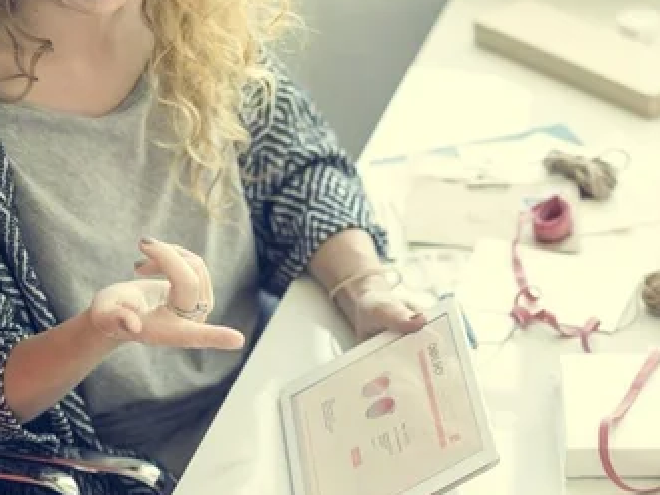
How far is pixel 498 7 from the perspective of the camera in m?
2.52

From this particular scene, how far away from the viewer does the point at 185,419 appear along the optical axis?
2018 millimetres

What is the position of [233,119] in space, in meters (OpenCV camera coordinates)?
(-0.12, -0.15, 2.00)

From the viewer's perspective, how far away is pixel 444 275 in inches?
78.5

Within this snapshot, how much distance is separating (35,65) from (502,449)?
684 mm

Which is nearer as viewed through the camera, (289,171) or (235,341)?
(235,341)

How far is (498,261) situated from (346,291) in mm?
199

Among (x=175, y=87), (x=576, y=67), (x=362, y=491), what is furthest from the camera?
(x=576, y=67)

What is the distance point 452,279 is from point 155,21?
1.53 ft

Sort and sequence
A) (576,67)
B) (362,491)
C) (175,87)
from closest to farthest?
(362,491) < (175,87) < (576,67)

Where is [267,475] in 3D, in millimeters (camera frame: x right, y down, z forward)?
(-63, 231, 1683)

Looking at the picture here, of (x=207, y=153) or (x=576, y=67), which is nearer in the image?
(x=207, y=153)

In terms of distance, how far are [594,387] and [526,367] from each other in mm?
115

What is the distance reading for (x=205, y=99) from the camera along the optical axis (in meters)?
1.95

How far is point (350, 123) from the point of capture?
296 cm

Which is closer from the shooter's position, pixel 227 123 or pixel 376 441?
pixel 376 441

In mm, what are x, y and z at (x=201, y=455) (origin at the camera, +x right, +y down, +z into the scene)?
(-132, 215, 1710)

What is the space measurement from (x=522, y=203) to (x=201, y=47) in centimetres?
45

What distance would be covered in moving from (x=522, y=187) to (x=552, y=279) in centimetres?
20

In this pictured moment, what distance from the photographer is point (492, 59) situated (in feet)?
7.93

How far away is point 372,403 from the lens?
1.71 metres

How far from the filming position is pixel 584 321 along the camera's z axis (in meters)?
1.88

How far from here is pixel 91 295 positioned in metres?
1.92
